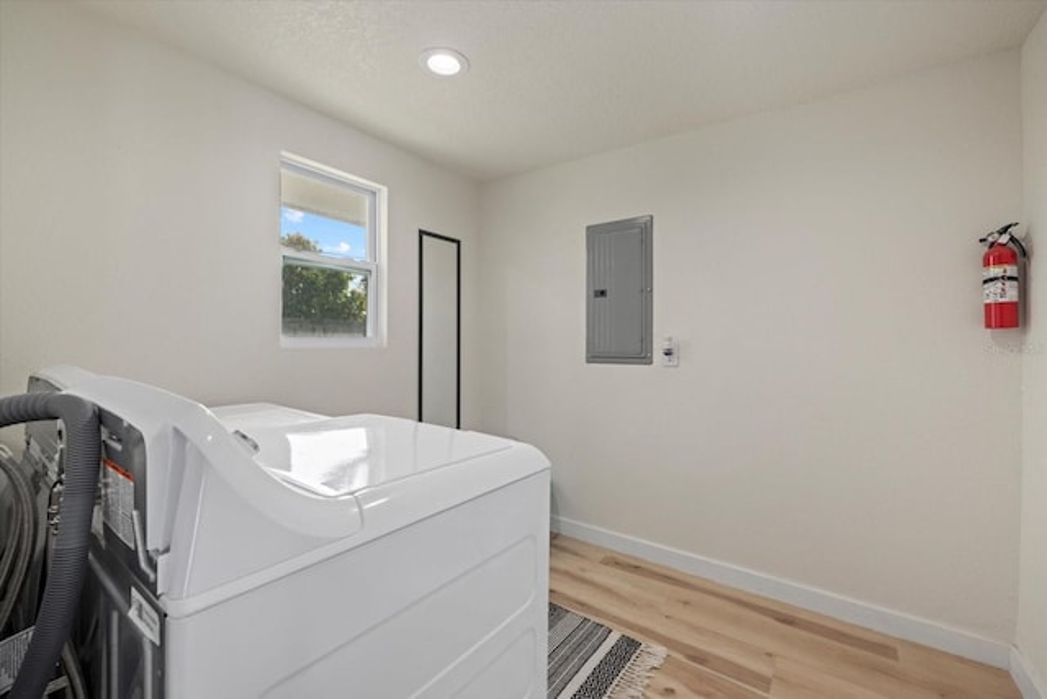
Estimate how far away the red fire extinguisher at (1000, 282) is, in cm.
161.3
